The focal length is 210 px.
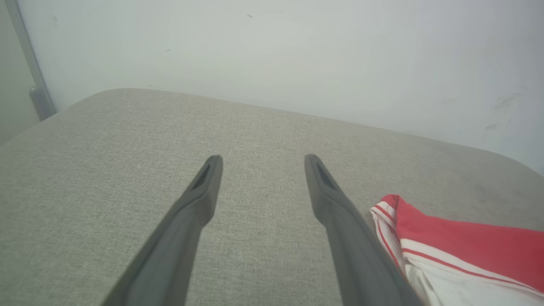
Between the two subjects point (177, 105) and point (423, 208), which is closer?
point (423, 208)

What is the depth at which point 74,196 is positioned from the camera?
0.656 ft

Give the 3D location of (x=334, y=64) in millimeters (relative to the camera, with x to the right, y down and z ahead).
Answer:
(176, -224, 575)

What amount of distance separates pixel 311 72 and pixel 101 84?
623 millimetres

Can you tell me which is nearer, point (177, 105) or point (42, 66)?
point (177, 105)

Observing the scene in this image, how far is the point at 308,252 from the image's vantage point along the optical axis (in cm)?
19.7

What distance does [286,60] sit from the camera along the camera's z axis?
22.39 inches

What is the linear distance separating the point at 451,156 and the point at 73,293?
0.597 metres

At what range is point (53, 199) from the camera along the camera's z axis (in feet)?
0.636

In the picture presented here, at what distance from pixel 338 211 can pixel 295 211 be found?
166mm

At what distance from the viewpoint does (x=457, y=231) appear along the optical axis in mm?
240

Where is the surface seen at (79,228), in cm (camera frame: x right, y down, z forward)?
(-16.9, 7.3, 17.6)

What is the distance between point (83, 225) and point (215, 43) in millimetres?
503

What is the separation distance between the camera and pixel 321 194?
0.260 feet

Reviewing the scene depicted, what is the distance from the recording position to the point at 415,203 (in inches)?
10.80

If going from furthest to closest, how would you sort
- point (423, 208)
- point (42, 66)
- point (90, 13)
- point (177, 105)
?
1. point (42, 66)
2. point (90, 13)
3. point (177, 105)
4. point (423, 208)

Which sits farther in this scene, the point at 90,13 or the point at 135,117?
the point at 90,13

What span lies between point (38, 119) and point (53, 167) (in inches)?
24.73

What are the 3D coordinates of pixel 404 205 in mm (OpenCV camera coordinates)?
(147, 66, 227)

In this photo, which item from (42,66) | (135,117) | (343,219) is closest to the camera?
(343,219)

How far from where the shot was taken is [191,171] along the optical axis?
251mm

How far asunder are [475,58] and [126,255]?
86.7cm

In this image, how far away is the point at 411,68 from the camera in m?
0.577
